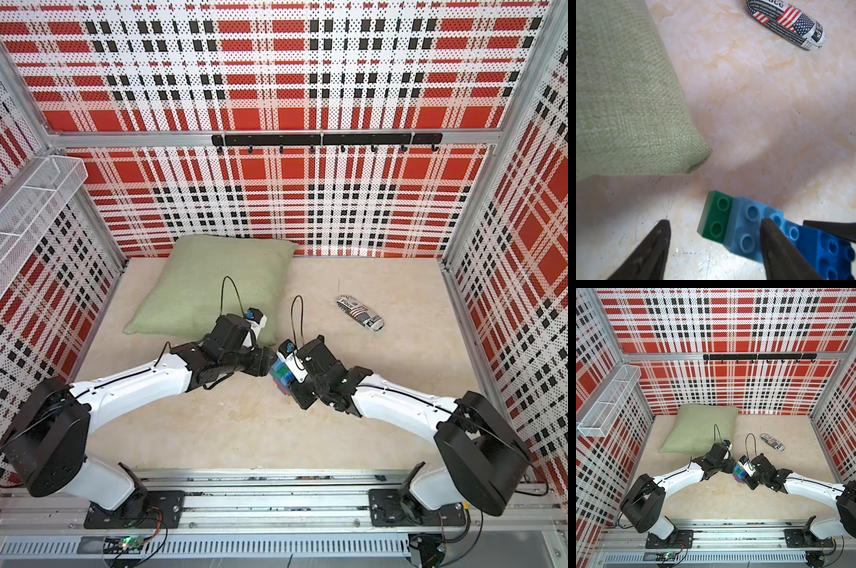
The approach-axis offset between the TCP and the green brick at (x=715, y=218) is 0.6 inches.
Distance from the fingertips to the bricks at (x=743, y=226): 0.8 inches.
